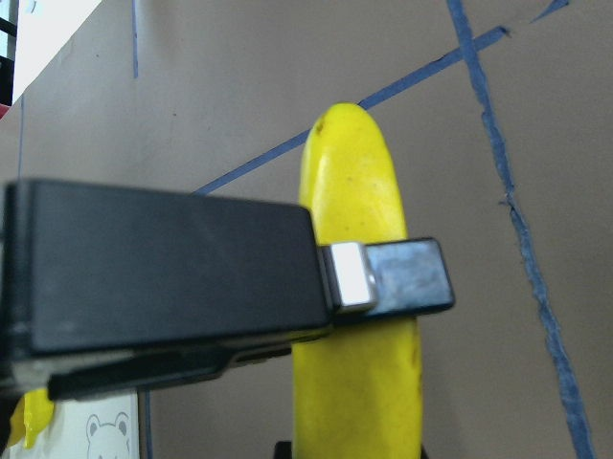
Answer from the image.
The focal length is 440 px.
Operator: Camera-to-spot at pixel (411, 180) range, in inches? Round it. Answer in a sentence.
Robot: The spot at pixel (411, 180) is at a depth of 12 inches.
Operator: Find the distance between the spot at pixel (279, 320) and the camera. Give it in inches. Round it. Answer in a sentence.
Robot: The spot at pixel (279, 320) has a depth from the camera of 3 inches.
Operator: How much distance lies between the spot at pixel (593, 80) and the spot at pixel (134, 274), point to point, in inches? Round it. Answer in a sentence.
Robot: The direct distance between the spot at pixel (593, 80) and the spot at pixel (134, 274) works out to 11 inches.
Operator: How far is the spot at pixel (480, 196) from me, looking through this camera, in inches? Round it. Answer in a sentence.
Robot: The distance between the lens and the spot at pixel (480, 196) is 11 inches.
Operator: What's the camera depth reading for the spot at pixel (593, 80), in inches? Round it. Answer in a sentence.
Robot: Looking through the camera, the spot at pixel (593, 80) is about 10 inches away.
